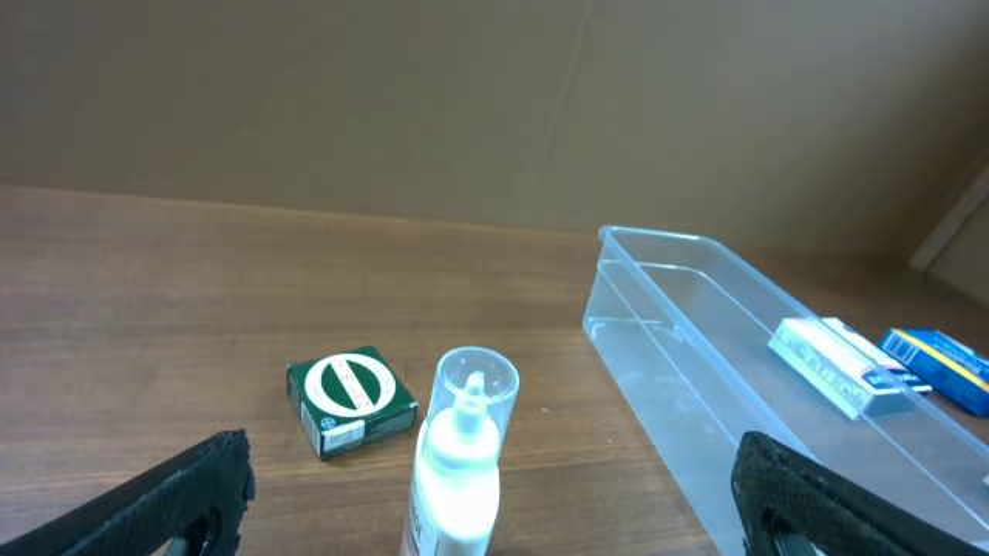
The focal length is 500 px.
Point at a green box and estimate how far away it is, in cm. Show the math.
Position in the image: (356, 403)
Endpoints: (300, 414), (399, 380)
Span in the image = √((399 - 300)² + (414 - 380)²) = 105 px
True span ≈ 6.4 cm
Distance = focal length × true span / span in the image = 500 × 6.4 / 105 = 30.5 cm
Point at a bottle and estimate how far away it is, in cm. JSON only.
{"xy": [455, 488], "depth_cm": 17.9}
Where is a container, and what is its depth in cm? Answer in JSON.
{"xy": [688, 391], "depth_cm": 33.3}
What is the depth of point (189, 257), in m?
0.452
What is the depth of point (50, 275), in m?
0.391
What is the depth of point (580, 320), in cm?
50.0
